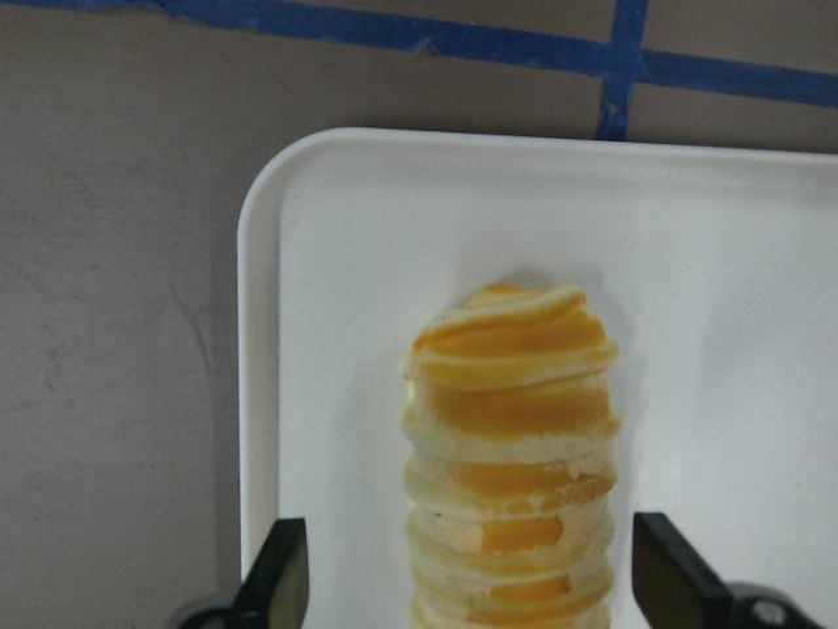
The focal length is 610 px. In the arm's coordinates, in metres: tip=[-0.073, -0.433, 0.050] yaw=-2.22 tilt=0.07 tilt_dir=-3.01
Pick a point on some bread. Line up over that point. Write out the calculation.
Bread: at (510, 431)
Going straight down, the gripper lands at: (461, 514)
Error right in the image: about 0.013 m
Error up in the image: about 0.024 m
Image right, in the arm's axes = (cos(yaw), sin(yaw)) = (cos(-2.22), sin(-2.22)) = (-0.605, -0.797)
Image up, in the arm's axes = (-sin(yaw), cos(yaw)) = (0.797, -0.605)
Move = error right * image right + error up * image up = 0.013 * (-0.605, -0.797) + 0.024 * (0.797, -0.605) = (0.011, -0.025) m
Goal = tip + move = (-0.073, -0.433) + (0.011, -0.025) = (-0.062, -0.458) m
Length of the move = sqrt(0.011^2 + (-0.025)^2) = 0.027 m
Already lined up (within 0.02 m)? 0.027 >= 0.02, so no
